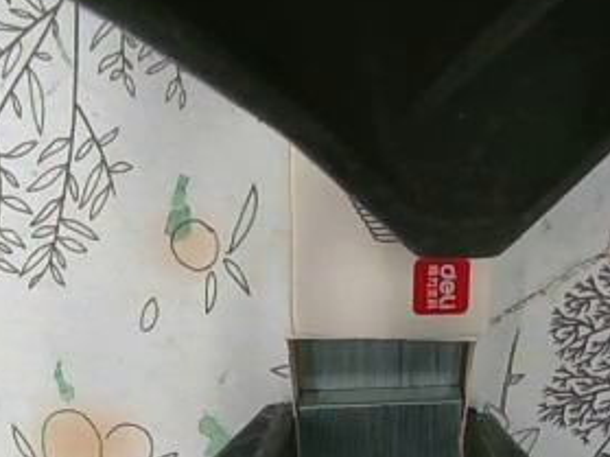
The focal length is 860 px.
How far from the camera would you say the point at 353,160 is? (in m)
~0.080 metres

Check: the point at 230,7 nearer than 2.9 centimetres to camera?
No

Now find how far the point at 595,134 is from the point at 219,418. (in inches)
~3.5 inches

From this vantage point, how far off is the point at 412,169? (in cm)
~8.3 centimetres

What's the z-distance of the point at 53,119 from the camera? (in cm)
~14.2 centimetres

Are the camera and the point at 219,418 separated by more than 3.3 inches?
Yes

